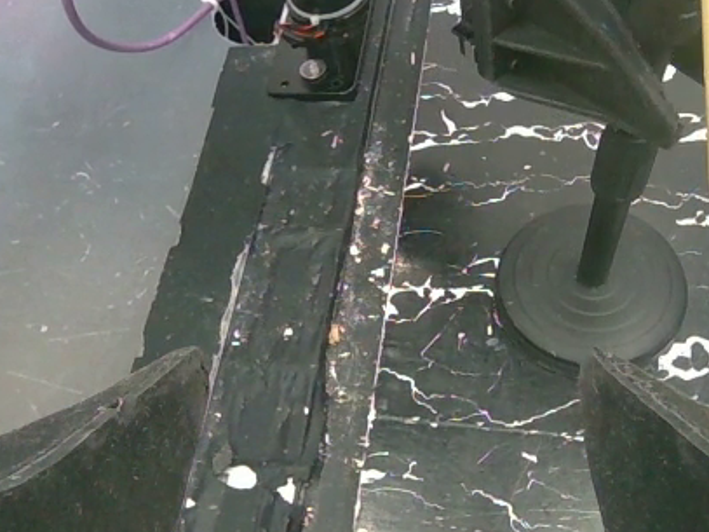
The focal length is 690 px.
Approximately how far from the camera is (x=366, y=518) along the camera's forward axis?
363mm

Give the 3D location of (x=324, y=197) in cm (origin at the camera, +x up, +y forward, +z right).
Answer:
(4.7, 47.6, -2.0)

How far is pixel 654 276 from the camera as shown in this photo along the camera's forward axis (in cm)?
38.5

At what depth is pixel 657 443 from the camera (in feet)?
0.332

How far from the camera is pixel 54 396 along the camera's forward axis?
435 millimetres

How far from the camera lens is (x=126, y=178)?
514mm

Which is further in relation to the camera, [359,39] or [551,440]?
[359,39]

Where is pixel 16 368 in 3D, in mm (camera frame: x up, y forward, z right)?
(-66, 451, -218)

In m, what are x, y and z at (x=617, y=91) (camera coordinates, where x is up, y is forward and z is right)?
(0.065, 0.249, 0.098)

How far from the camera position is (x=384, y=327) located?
41.6cm

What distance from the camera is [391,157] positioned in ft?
1.585

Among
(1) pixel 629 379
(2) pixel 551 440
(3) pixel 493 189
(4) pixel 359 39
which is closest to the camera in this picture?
(1) pixel 629 379

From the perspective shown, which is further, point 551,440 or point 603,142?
point 551,440

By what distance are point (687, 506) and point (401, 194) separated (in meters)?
0.383

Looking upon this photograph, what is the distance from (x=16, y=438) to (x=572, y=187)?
15.62 inches

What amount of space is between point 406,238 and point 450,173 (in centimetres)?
5.7

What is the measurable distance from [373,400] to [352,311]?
0.204ft

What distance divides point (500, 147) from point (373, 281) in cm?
12.9

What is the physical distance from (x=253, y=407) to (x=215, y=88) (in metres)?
0.265

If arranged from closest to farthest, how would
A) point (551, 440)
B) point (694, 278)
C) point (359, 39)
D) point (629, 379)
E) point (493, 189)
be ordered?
point (629, 379)
point (551, 440)
point (694, 278)
point (493, 189)
point (359, 39)

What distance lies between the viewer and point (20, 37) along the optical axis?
623mm

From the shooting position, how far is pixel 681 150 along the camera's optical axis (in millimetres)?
436

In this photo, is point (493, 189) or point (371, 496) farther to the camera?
point (493, 189)
